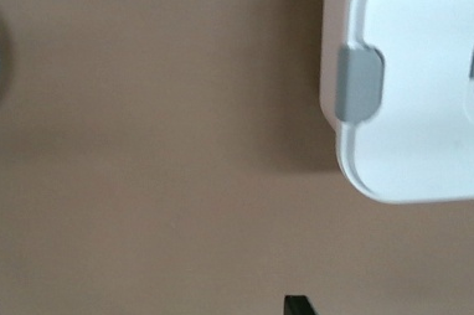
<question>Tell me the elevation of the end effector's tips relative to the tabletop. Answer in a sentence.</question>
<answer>I'd estimate 39.4 cm.</answer>
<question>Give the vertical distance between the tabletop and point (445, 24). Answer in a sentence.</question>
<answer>It's 15.5 cm up.</answer>
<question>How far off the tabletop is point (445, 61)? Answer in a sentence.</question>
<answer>It's 15.5 cm up.</answer>
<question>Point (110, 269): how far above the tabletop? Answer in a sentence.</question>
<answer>It's 0.0 cm up.</answer>
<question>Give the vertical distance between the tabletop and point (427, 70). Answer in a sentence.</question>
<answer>Its height is 15.4 cm.</answer>
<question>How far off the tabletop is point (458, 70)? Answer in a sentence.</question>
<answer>It's 15.5 cm up.</answer>
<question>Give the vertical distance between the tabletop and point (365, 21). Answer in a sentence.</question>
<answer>Its height is 15.2 cm.</answer>
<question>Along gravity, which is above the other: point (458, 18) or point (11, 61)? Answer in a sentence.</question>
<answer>It's point (458, 18).</answer>
